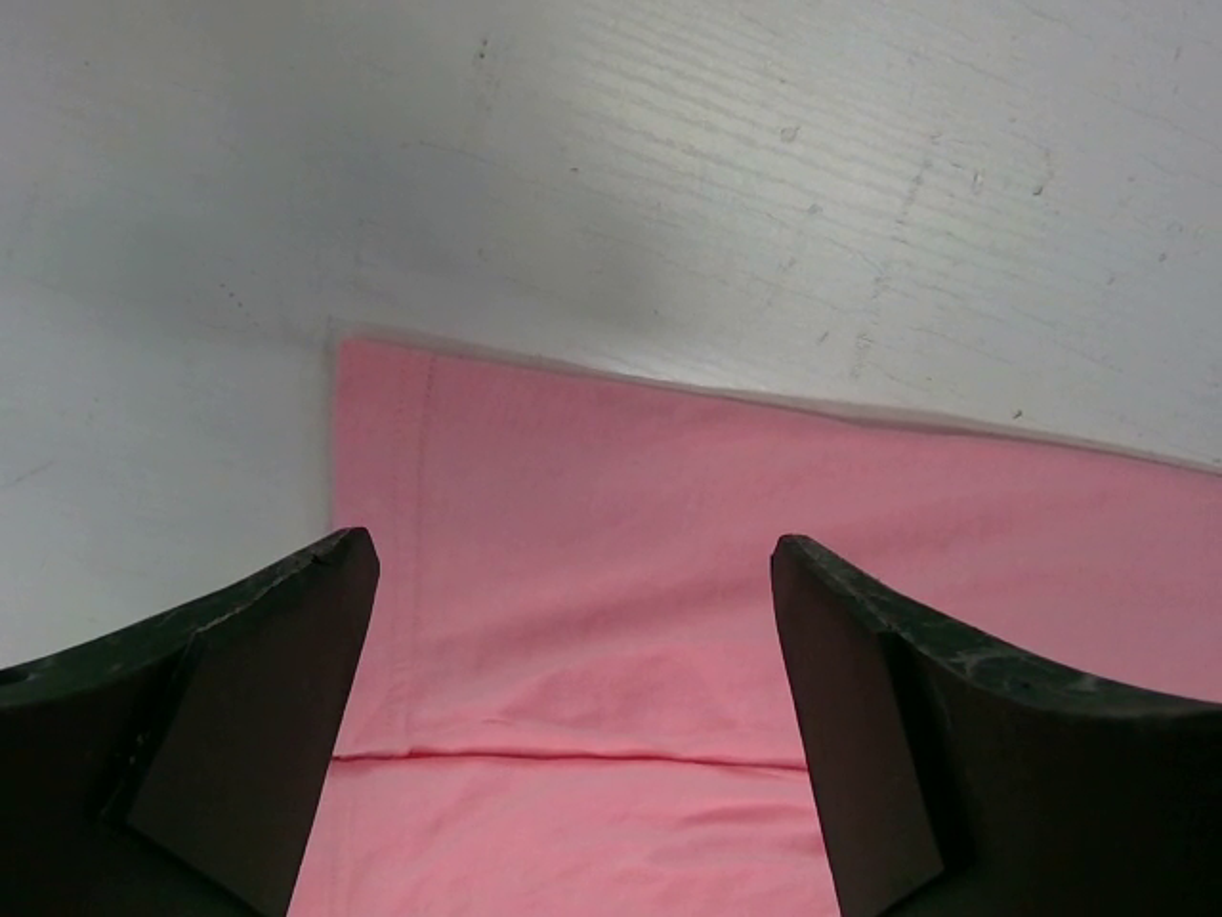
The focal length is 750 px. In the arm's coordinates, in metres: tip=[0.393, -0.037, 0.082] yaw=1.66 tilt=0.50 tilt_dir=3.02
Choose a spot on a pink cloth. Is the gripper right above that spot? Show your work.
Pink cloth: at (569, 736)
Spot straight below the gripper: (552, 436)
Offset right in the image ~ 0.003 m
Offset up in the image ~ -0.111 m
Image right, in the arm's axes = (cos(yaw), sin(yaw)) = (cos(1.66), sin(1.66)) = (-0.089, 0.996)
Image up, in the arm's axes = (-sin(yaw), cos(yaw)) = (-0.996, -0.089)
Move = offset right * image right + offset up * image up = 0.003 * (-0.089, 0.996) + (-0.111) * (-0.996, -0.089) = (0.110, 0.013) m
New position = tip + move = (0.393, -0.037) + (0.110, 0.013) = (0.503, -0.024) m
Distance to move = sqrt(0.110**2 + 0.013**2) = 0.111 m
Lined up (within 0.02 m)? 0.111 >= 0.02, so no
